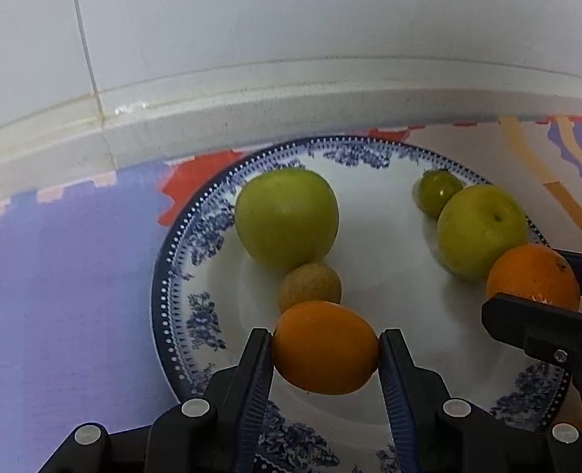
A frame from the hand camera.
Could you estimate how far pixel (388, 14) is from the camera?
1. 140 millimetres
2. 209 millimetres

2.

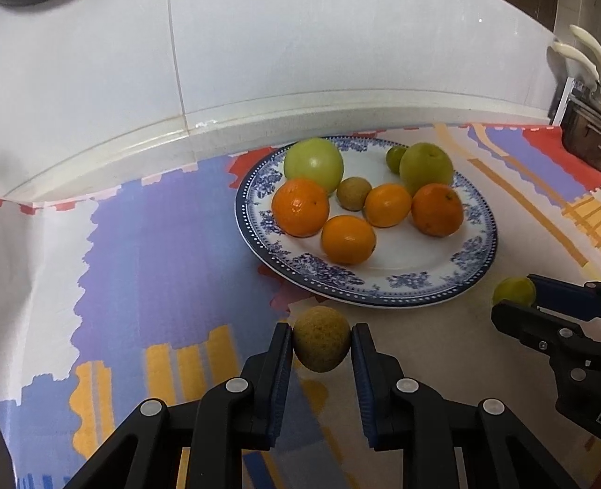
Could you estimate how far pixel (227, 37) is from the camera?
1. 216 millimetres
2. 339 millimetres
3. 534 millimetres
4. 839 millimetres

1.

